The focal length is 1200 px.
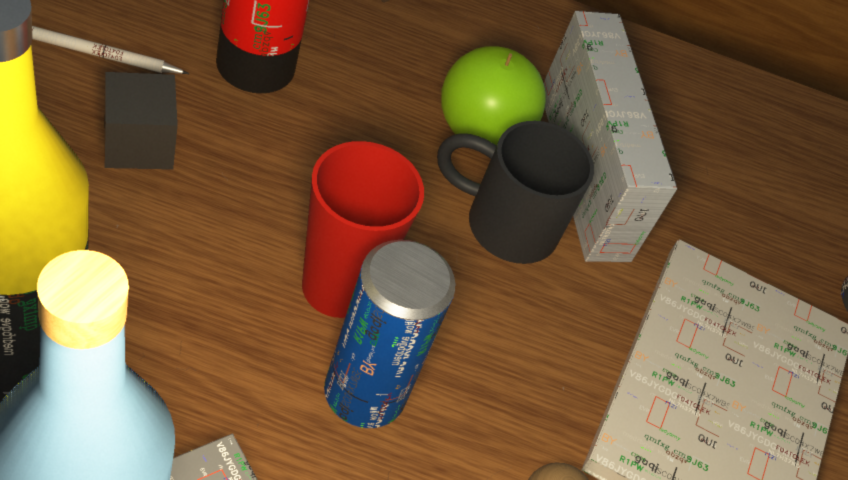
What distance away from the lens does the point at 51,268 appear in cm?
41.0

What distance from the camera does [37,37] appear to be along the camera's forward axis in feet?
2.84

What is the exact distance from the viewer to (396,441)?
0.74 metres

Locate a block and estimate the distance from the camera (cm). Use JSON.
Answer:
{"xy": [140, 120], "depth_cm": 78.8}

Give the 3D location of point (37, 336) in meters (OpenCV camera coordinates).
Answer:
(-0.197, 0.049, 0.609)

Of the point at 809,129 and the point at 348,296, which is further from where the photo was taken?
the point at 809,129

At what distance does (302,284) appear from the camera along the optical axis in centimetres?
79.1

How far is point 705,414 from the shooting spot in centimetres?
78.7

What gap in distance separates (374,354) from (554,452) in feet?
0.53

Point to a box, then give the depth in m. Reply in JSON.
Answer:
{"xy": [611, 134], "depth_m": 0.823}

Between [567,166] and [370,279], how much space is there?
25.0 centimetres

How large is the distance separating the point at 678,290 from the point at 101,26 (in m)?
0.47

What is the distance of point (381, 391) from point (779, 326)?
1.029ft

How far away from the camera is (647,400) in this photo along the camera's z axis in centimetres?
78.3

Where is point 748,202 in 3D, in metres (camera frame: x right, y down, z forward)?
(0.255, -0.029, 0.938)

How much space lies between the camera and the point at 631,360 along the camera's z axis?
799 mm

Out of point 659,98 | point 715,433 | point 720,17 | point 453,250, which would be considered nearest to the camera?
point 715,433

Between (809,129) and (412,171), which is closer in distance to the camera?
(412,171)

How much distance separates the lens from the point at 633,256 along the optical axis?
0.87 m
